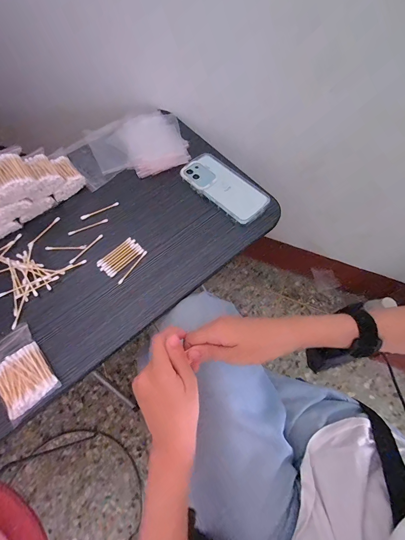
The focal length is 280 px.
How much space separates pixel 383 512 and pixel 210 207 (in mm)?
462

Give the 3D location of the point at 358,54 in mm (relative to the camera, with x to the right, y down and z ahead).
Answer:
(192, -265, 348)

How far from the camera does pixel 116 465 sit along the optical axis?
761mm

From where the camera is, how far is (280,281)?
96.6cm

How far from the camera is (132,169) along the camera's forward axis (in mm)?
534

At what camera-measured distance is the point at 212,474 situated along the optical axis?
367 millimetres

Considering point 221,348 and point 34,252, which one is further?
point 34,252

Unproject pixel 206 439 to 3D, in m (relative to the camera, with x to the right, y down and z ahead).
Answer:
(0.005, 0.228, 0.381)

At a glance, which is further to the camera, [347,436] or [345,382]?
[345,382]

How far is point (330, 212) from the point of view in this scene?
668mm

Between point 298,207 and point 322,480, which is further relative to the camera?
point 298,207

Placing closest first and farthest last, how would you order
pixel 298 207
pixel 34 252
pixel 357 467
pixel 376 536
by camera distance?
pixel 376 536 < pixel 357 467 < pixel 34 252 < pixel 298 207

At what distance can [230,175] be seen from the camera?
0.52 metres

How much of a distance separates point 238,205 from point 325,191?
24.1 cm

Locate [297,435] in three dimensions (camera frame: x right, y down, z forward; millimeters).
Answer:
(133, 232, 396)

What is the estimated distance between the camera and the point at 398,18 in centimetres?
27.9

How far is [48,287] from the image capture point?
1.452 ft

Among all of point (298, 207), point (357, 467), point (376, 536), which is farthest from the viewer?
point (298, 207)

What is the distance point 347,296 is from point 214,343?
729 millimetres

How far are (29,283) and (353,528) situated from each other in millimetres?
529

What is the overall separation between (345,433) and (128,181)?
53.3cm

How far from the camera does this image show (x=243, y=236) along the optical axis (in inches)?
19.19

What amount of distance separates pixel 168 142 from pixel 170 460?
51.3 centimetres
